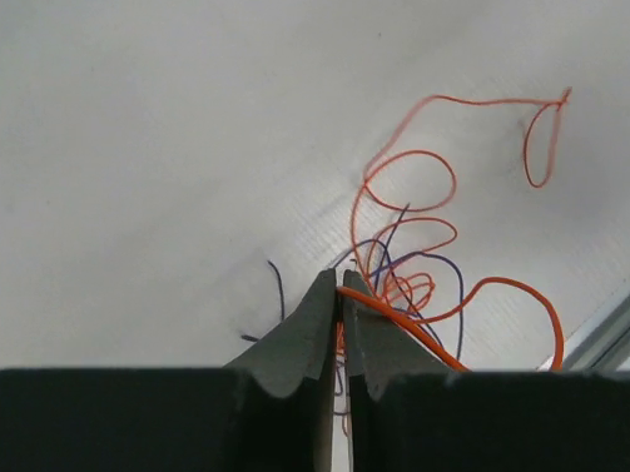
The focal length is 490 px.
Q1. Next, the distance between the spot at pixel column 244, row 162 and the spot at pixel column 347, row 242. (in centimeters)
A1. 9.0 cm

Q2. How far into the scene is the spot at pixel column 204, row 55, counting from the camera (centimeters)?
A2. 34.2 cm

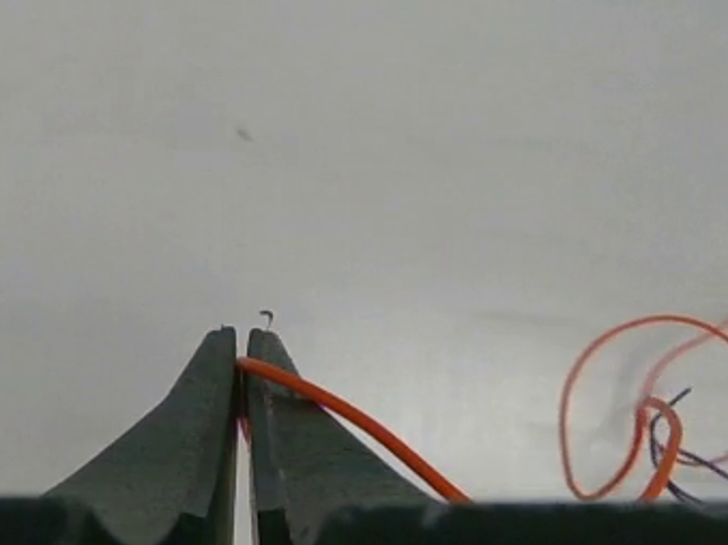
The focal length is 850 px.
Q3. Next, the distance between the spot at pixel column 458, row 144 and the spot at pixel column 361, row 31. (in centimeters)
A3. 7.0 cm

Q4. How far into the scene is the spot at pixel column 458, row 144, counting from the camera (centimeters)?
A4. 39.4 cm

